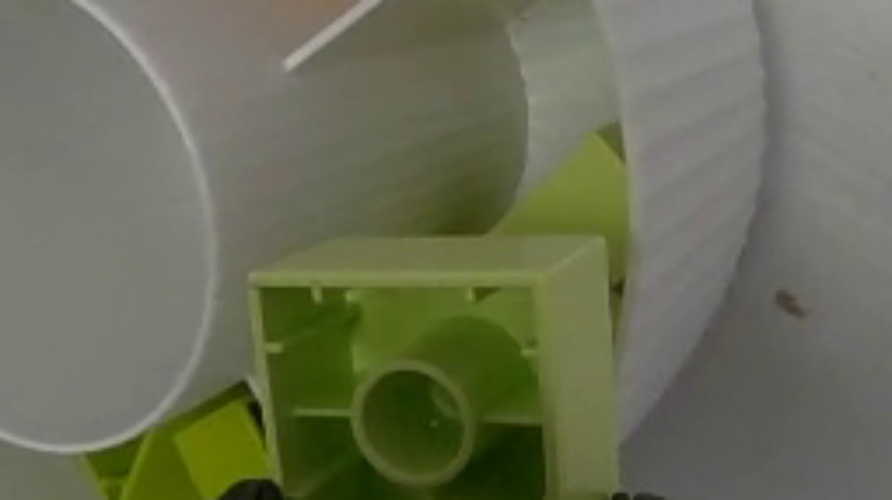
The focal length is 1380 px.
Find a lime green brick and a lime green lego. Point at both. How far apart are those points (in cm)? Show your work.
Lime green brick: at (173, 470), depth ~ 23.4 cm
Lime green lego: at (439, 372), depth ~ 13.0 cm
Offset in the image plane ~ 5.3 cm
Depth offset = 23.4 - 13.0 = 10.4 cm
Distance = sqrt(offset in the image plane**2 + depth offset**2) = sqrt(5.3**2 + 10.4**2) = 11.7 cm
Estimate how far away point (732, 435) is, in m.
0.270
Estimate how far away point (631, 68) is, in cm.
16.1
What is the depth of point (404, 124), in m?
0.199
